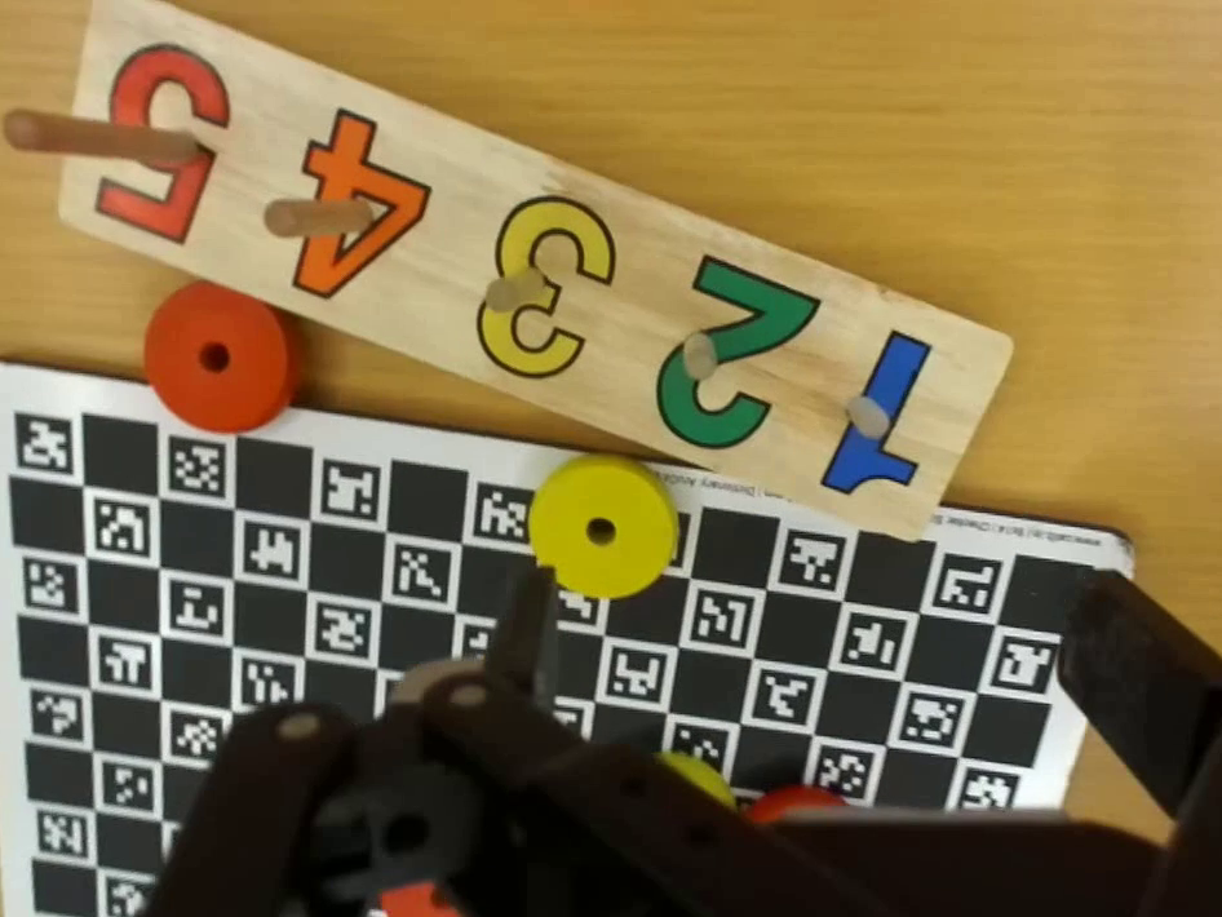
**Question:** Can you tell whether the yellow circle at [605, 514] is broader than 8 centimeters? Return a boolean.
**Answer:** False

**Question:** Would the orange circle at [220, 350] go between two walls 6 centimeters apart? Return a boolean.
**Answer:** True

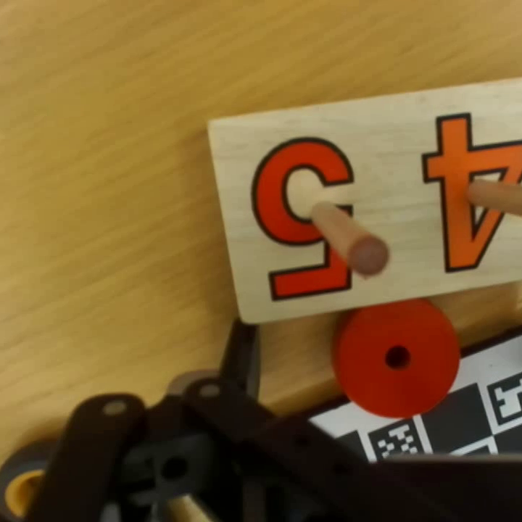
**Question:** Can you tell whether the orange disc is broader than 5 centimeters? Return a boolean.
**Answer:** False

